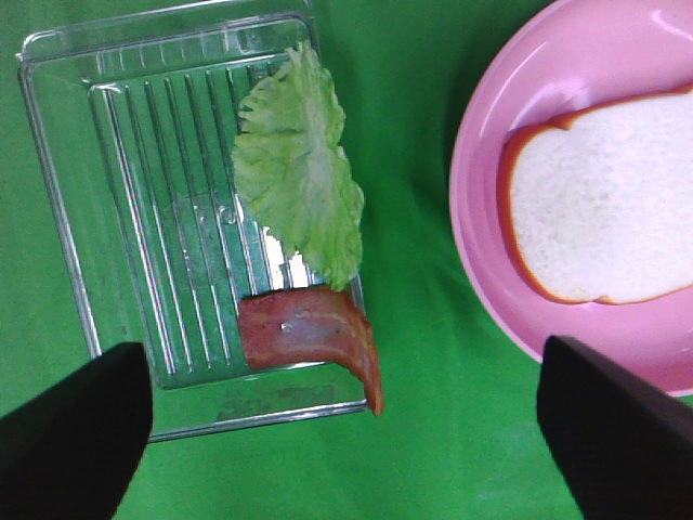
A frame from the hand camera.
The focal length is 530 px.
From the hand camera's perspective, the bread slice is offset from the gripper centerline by 0.4 cm up.
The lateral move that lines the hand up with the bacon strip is 1.7 cm left.
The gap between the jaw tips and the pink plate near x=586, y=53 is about 23.3 cm.
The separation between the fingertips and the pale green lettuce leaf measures 17.2 cm.
